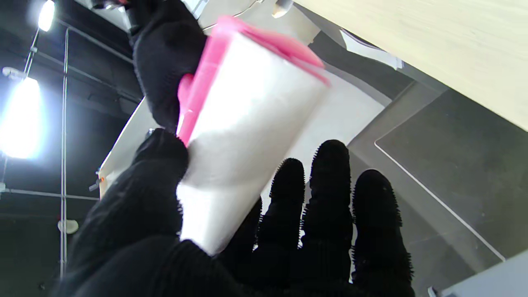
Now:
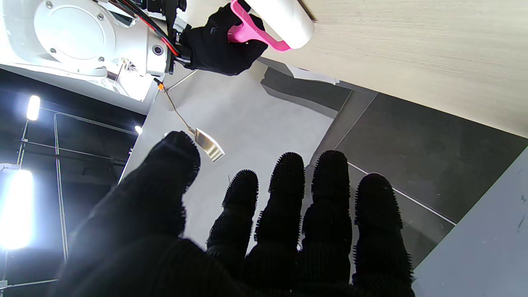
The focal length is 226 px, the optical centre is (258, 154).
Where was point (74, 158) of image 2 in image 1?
[82, 80]
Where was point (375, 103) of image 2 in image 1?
[439, 101]
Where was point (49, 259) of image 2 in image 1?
[47, 175]
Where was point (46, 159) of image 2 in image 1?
[53, 75]
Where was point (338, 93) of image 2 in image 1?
[397, 80]
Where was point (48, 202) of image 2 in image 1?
[51, 119]
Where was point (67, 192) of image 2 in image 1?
[71, 113]
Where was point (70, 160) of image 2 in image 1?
[77, 81]
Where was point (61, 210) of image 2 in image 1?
[63, 129]
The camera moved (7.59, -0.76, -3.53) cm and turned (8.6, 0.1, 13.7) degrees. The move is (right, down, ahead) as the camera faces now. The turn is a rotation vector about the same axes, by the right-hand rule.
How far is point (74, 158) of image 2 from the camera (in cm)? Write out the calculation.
Same point in image 1: (82, 80)
Lens distortion: small
Without the rotation = (82, 80) rotated by (-8.6, -0.1, -13.7) degrees = (77, 158)
Disparity in x = 77 - 74 = 3 px, too small to triangulate
Depth ~ 406.6 cm
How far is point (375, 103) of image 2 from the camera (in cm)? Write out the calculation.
Same point in image 1: (439, 101)
Lens distortion: small
Without the rotation = (439, 101) rotated by (-8.6, -0.1, -13.7) degrees = (419, 96)
Disparity in x = 419 - 375 = 44 px
Pixels from centre = 419 - 258 = 161 px
Depth = (focal length * move right - pixels from centre * move ahead) / disparity = (226 * 7.59 - 161 * (-3.53)) / 44 = (1715.34 - (-568.33)) / 44 = 2283.67 / 44 = 51.9 cm
